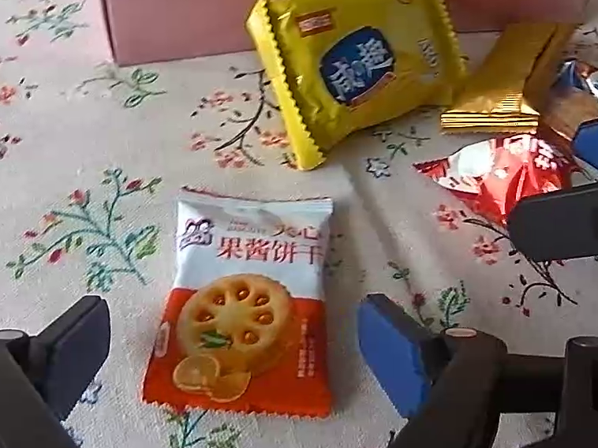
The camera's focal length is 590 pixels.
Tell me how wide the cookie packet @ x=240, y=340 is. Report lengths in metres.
The cookie packet @ x=240, y=340: about 0.045 m.
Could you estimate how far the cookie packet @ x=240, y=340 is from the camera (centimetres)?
15.4 cm.
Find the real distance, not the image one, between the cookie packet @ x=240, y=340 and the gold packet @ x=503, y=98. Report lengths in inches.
That's roughly 5.4 in.
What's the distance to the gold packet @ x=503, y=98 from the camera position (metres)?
That's 0.208 m.
